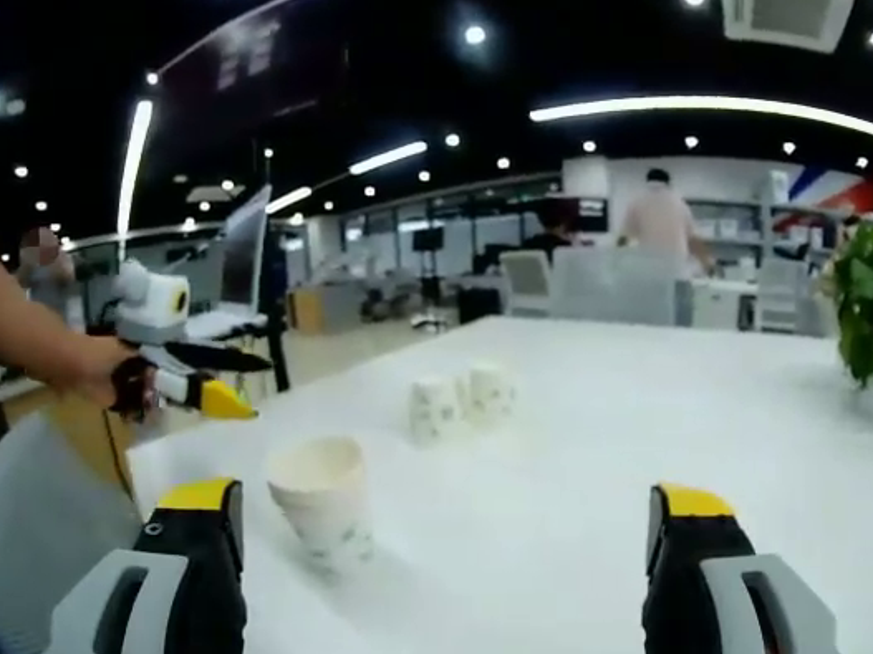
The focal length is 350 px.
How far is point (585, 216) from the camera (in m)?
2.822
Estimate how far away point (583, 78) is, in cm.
263.5
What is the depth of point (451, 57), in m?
2.458
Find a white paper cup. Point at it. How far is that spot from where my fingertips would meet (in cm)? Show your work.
Where the fingertips would meet: pixel (470, 476), depth ~ 12.8 cm
White paper cup: pixel (492, 389), depth ~ 43.5 cm
Ahead = object depth - fingertip depth = 43.5 - 12.8 = 30.7 cm
Right of the fingertips ~ 5.4 cm
Down from the fingertips ~ 1.6 cm
Distance = sqrt(ahead**2 + right**2 + down**2) = sqrt(30.7**2 + 5.4**2 + 1.6**2) = 31.2 cm
